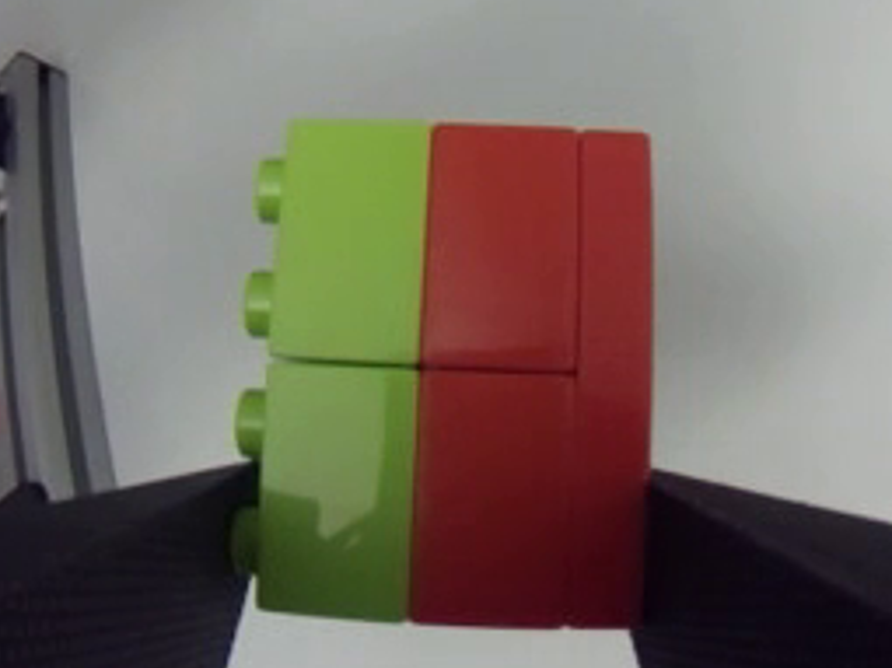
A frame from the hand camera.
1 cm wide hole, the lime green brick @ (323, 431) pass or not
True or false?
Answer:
false
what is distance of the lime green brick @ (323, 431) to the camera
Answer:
110 mm
